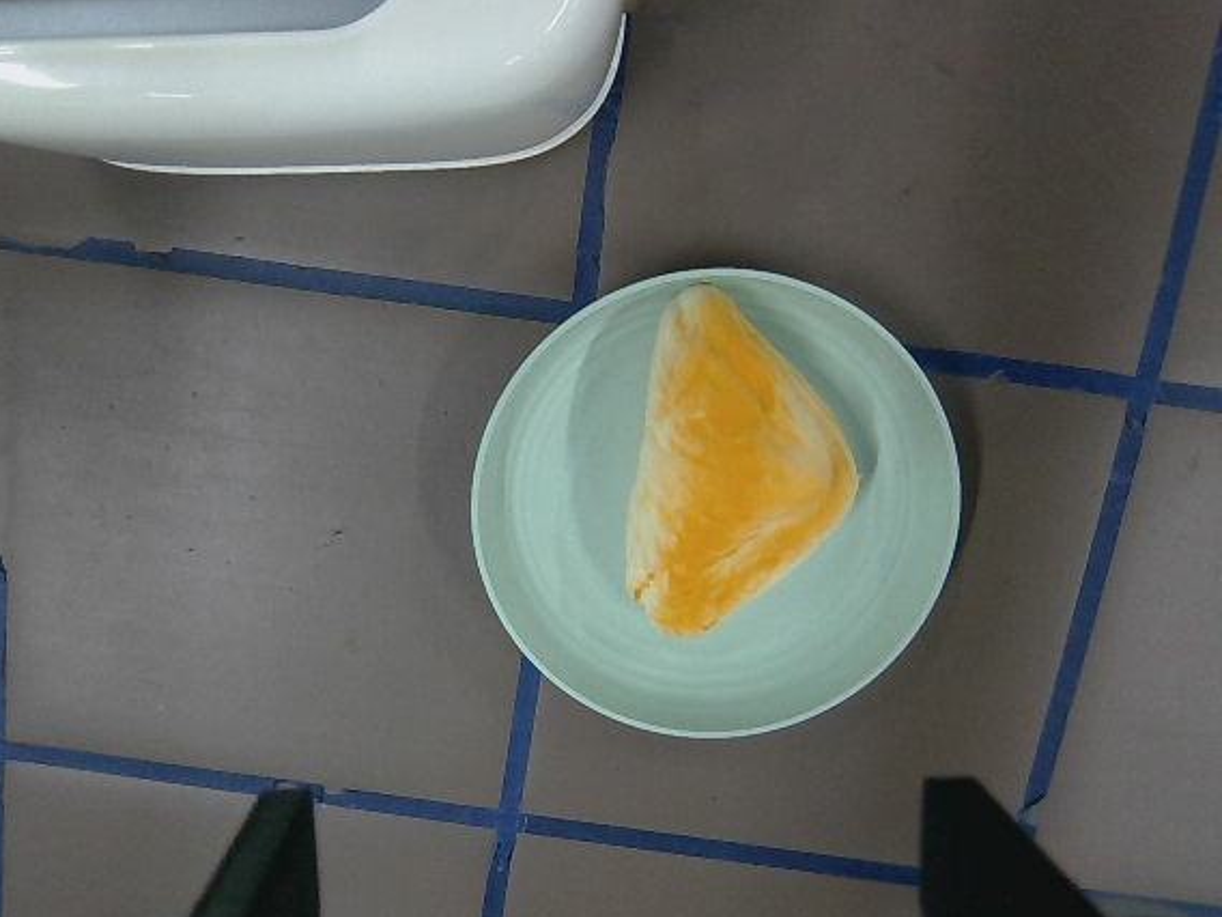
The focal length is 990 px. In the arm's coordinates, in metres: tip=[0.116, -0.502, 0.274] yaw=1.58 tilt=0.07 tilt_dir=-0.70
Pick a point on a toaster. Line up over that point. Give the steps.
Toaster: at (278, 76)
Going straight down, the gripper lands at: (597, 490)
Gap right in the picture ≈ -0.080 m
Gap up in the picture ≈ 0.138 m
Picture right, in the arm's axes = (cos(yaw), sin(yaw)) = (cos(1.58), sin(1.58)) = (-0.009, 1.000)
Picture up, in the arm's axes = (-sin(yaw), cos(yaw)) = (-1.000, -0.009)
Move = gap right × picture right + gap up × picture up = -0.080 × (-0.009, 1.000) + 0.138 × (-1.000, -0.009) = (-0.137, -0.081) m
Goal = tip + move = (0.116, -0.502) + (-0.137, -0.081) = (-0.021, -0.583) m
Distance to move = √((-0.137)² + (-0.081)²) = 0.159 m
Already lined up (within 0.02 m)? 0.159 ≥ 0.02, so no
